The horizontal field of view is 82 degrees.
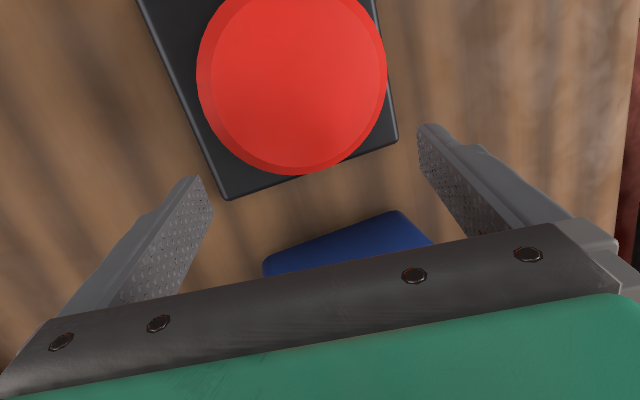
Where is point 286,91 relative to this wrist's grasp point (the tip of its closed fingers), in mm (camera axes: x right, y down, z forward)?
(-12, -40, -4)

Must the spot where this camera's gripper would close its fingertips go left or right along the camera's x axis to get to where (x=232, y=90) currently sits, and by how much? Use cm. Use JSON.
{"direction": "left", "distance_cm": 3.7}

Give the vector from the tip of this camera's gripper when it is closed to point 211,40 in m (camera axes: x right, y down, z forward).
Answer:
(-0.045, -0.060, -0.015)

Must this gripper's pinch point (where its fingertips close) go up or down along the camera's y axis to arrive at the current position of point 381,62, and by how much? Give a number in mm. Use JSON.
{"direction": "up", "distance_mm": 58}

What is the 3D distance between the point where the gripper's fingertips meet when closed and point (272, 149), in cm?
2.5

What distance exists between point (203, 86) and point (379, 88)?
0.294 ft

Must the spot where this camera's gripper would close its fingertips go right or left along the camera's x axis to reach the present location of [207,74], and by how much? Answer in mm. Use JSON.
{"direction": "left", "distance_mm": 49}

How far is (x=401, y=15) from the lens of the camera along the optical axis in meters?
0.237

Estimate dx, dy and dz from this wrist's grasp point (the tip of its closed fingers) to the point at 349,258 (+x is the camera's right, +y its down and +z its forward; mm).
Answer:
(25, 54, 64)

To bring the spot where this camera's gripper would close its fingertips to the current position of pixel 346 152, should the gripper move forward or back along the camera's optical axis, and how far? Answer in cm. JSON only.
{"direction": "forward", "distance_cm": 2.2}

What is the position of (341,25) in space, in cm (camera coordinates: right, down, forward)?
(1.0, -8.4, 17.7)

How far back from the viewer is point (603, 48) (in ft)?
0.924

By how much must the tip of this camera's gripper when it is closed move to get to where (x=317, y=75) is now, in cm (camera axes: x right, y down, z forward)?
(0.4, -4.8, -0.3)

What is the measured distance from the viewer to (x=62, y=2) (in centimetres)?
19.4

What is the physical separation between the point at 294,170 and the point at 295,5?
8.1cm

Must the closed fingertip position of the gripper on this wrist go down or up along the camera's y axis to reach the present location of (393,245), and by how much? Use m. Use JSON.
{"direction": "down", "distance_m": 0.045}

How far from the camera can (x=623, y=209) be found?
4.030 ft

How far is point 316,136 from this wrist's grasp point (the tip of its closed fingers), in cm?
2.3

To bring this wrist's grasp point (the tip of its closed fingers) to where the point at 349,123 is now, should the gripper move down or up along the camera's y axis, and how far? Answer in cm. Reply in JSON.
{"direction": "up", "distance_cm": 2.7}

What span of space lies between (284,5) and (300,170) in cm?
8.2
